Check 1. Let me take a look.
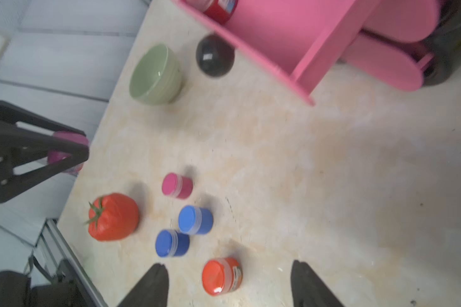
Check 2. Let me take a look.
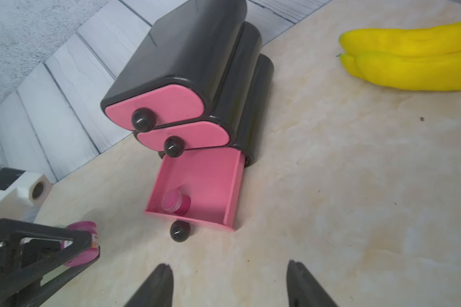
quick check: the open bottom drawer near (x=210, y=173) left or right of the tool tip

Left.

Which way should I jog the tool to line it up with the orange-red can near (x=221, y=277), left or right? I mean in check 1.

Left.

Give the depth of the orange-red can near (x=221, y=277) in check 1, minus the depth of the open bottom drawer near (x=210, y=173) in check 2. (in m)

-0.137 m.

